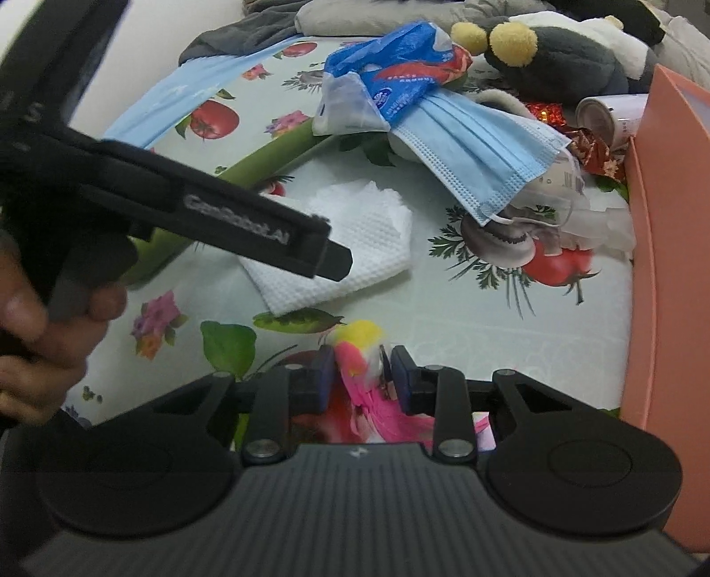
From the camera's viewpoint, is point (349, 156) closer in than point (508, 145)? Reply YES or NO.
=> NO
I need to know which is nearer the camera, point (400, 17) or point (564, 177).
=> point (564, 177)
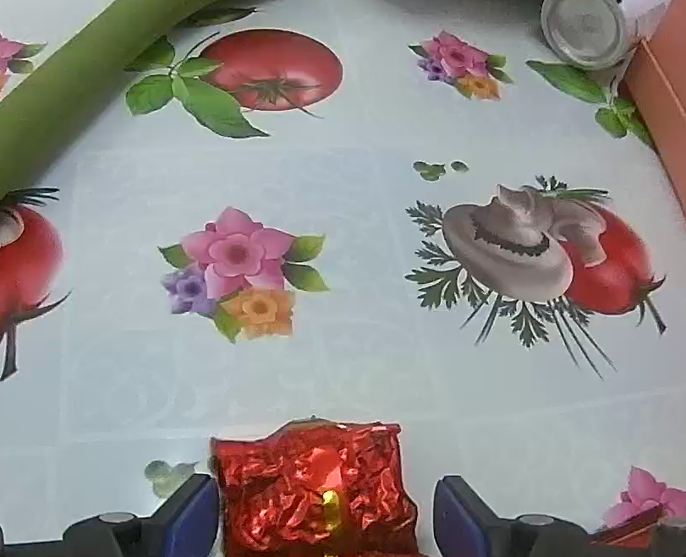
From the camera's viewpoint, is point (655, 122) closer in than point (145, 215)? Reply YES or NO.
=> NO
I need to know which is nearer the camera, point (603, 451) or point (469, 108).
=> point (603, 451)
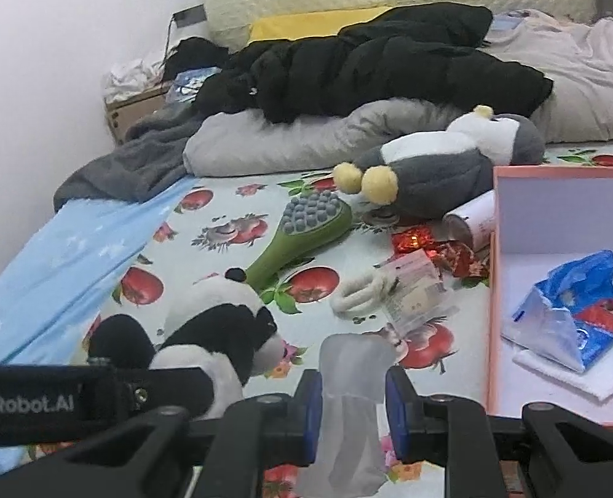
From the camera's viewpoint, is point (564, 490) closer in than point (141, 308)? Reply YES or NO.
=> YES
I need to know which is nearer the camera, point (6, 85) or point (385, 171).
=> point (385, 171)
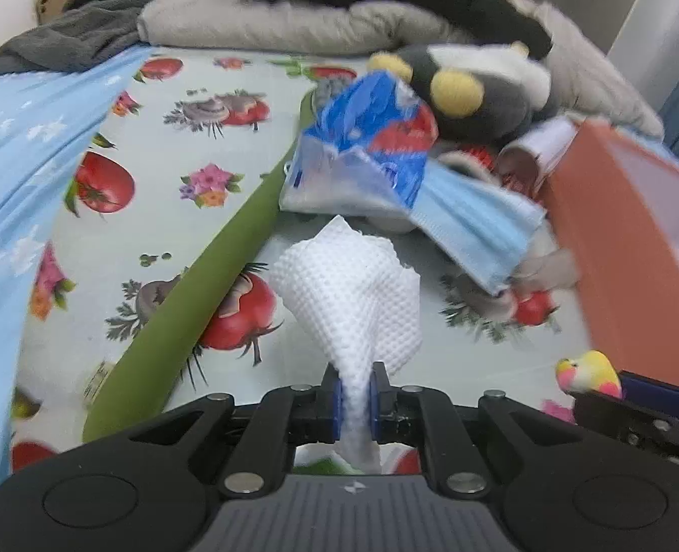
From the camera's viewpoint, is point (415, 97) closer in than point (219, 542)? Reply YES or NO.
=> NO
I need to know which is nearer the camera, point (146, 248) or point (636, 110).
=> point (146, 248)
